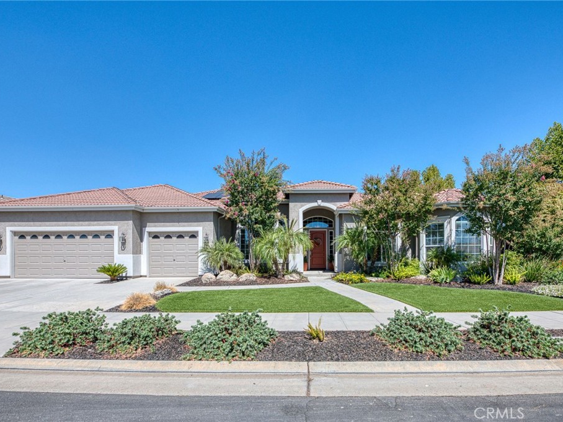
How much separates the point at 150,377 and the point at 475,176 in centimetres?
1266

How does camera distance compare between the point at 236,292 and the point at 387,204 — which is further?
the point at 387,204

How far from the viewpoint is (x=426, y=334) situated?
5390 millimetres

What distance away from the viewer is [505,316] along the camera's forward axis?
564 centimetres

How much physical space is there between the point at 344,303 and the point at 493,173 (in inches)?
306

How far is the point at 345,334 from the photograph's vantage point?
6230mm

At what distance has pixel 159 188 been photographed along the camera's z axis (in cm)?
1937

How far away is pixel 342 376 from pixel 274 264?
1024 centimetres

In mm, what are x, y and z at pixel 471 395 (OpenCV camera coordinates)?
(2401, 2330, 4137)

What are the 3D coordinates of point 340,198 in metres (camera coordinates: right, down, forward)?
(3.13, -0.66, 17.42)

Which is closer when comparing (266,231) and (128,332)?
(128,332)

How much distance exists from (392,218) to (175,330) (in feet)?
35.2

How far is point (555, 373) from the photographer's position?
4.72 m

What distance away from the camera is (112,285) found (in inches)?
534

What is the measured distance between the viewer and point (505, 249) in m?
12.6

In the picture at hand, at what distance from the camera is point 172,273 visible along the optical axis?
1643 cm

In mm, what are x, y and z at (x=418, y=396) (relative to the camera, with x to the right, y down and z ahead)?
(1709, 2329, 4087)

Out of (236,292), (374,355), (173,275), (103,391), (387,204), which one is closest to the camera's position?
(103,391)

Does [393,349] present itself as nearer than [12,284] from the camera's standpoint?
Yes

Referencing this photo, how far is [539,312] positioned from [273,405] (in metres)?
8.04

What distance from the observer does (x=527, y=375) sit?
4.66m

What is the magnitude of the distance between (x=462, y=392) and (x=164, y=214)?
1509 centimetres

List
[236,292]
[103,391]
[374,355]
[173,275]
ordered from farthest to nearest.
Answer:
[173,275] > [236,292] > [374,355] > [103,391]
